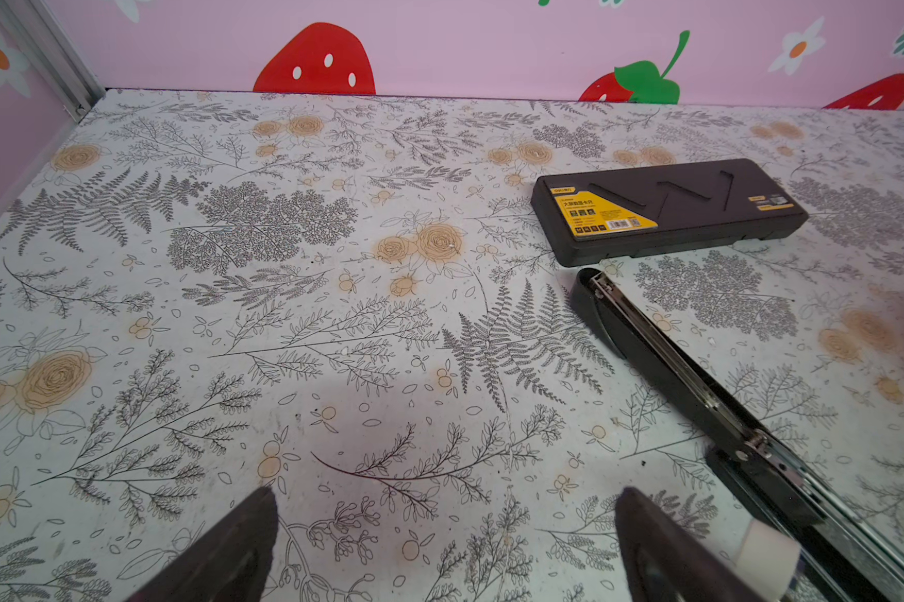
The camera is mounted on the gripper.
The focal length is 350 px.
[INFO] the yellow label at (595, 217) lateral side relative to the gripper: Right.
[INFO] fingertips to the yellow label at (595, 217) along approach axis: 24.0 cm.
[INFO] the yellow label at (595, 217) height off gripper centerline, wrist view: Up 1.8 cm.
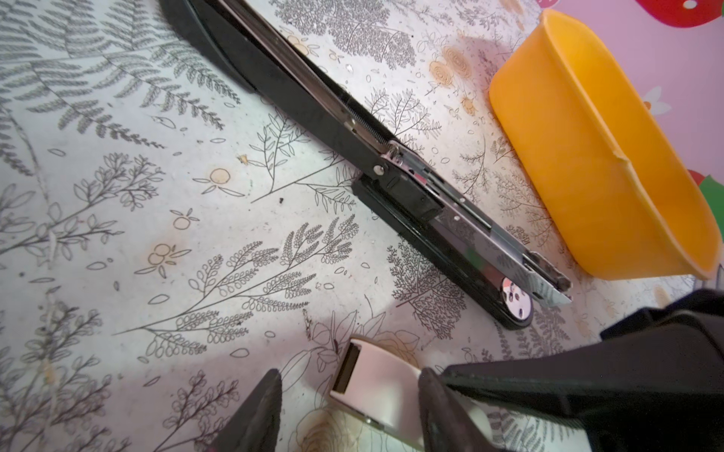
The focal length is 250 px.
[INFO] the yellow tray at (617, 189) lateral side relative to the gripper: Right.
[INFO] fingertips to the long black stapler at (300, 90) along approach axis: 8.3 cm.
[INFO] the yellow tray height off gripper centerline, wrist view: Up 3.2 cm.
